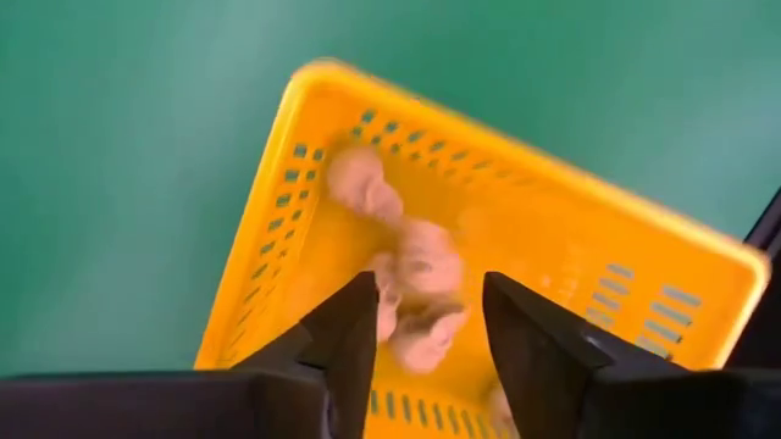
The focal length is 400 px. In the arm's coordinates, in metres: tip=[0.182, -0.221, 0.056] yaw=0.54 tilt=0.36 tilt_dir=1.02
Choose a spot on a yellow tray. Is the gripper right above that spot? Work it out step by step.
Yellow tray: pixel (565, 224)
Where the gripper would land: (415, 278)
Gap right in the image ~ 0.069 m
Gap up in the image ~ 0.009 m
Image right, in the arm's axes = (cos(yaw), sin(yaw)) = (cos(0.54), sin(0.54)) = (0.858, 0.514)
Image up, in the arm's axes = (-sin(yaw), cos(yaw)) = (-0.514, 0.858)
Move = gap right * image right + gap up * image up = 0.069 * (0.858, 0.514) + 0.009 * (-0.514, 0.858) = (0.055, 0.043) m
Goal = tip + move = (0.182, -0.221) + (0.055, 0.043) = (0.237, -0.178) m
Distance to move = sqrt(0.055**2 + 0.043**2) = 0.070 m
Lined up (within 0.02 m)? 0.070 >= 0.02, so no
